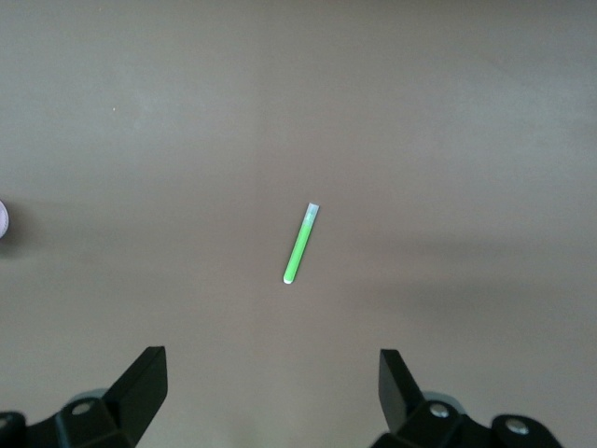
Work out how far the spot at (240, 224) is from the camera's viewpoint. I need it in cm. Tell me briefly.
Looking through the camera, the spot at (240, 224) is about 56.6cm away.
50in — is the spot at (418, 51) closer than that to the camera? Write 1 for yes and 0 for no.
1
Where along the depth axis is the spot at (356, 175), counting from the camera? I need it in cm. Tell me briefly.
The spot at (356, 175) appears at a camera distance of 54.9cm.
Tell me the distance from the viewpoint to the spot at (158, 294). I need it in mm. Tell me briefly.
From where the picture was taken, the spot at (158, 294) is about 589mm away.
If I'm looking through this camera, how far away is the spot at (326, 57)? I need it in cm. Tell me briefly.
The spot at (326, 57) is at a depth of 51.9cm.
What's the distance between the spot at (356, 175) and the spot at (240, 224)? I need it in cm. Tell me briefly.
The straight-line distance between the spot at (356, 175) and the spot at (240, 224) is 19.6cm.
